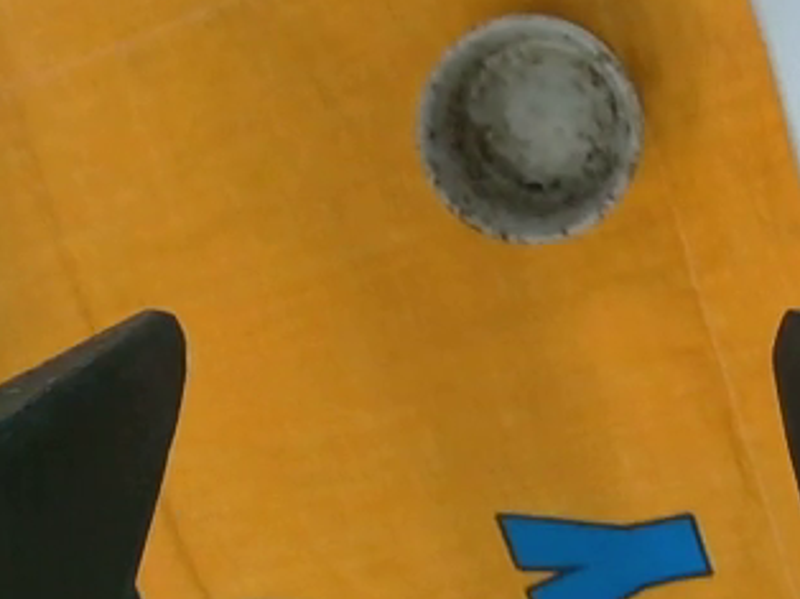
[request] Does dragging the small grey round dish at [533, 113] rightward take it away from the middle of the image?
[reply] yes
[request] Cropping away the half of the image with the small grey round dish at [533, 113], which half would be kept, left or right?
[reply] left
